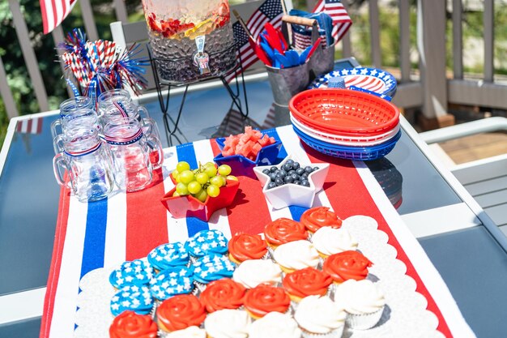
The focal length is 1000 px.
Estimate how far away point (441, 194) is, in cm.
188.5
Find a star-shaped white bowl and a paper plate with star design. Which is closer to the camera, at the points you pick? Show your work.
Star-shaped white bowl: at (292, 189), depth ≈ 187.5 cm
Paper plate with star design: at (361, 79), depth ≈ 230.1 cm
Depths: 187.5 < 230.1
Closer: star-shaped white bowl
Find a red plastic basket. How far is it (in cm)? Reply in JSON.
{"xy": [344, 111], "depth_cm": 215.9}
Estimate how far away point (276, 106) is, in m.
2.316
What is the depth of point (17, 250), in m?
1.885
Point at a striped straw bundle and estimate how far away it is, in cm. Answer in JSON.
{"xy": [102, 66], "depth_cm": 211.7}
